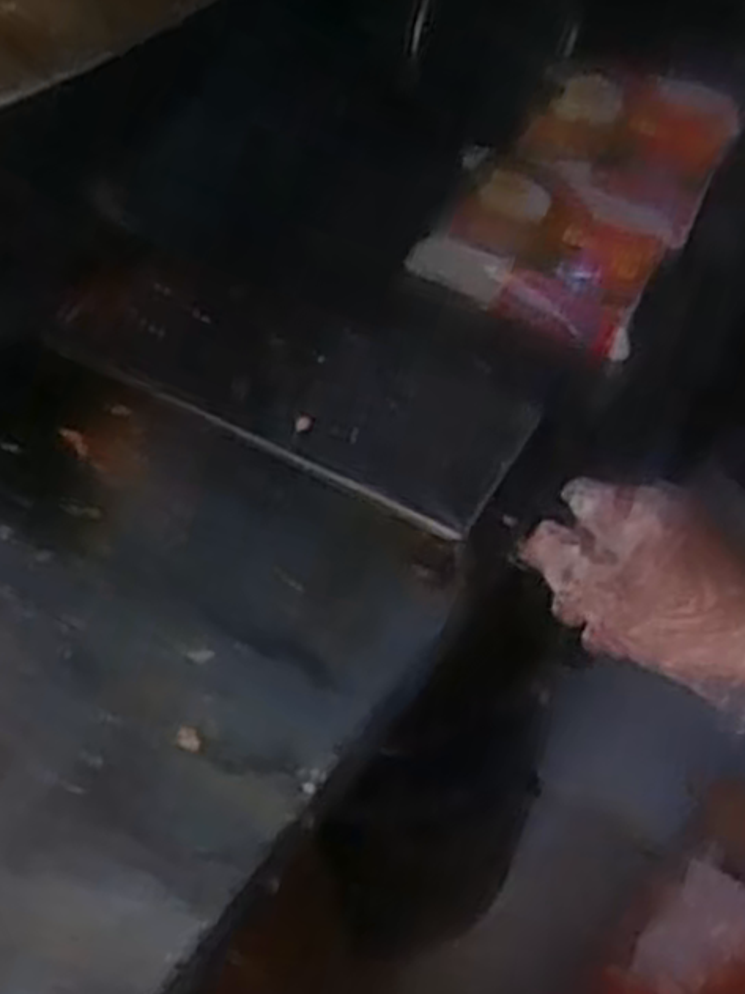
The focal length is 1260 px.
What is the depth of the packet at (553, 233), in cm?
75.8
